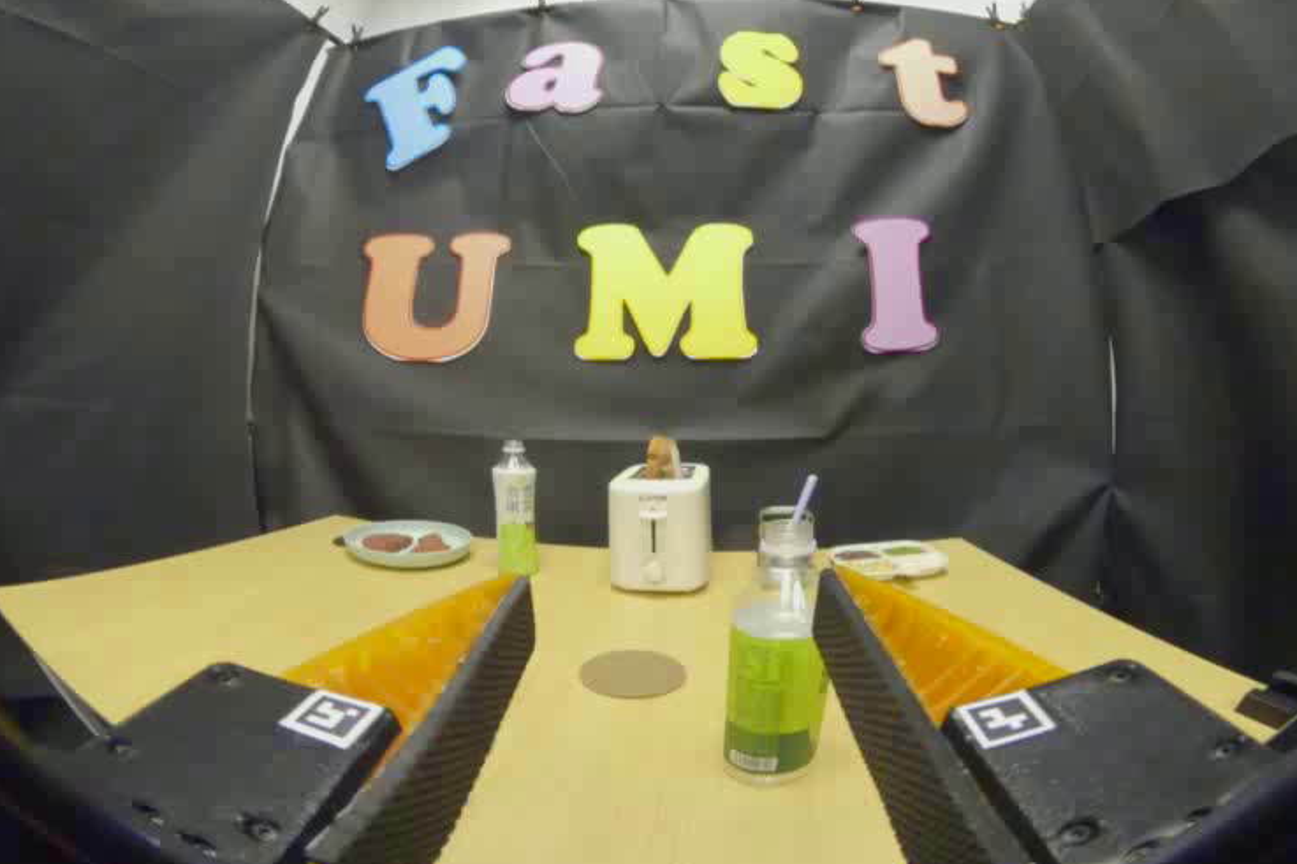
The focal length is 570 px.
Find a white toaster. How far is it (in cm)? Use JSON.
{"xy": [660, 530], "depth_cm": 65.4}
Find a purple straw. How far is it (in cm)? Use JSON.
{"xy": [806, 495], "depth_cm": 79.2}
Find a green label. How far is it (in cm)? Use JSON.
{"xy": [776, 673], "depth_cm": 24.8}
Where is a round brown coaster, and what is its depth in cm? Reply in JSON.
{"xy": [632, 673], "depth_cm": 41.3}
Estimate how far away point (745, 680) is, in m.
0.256
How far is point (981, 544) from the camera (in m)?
0.884
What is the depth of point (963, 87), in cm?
103.6
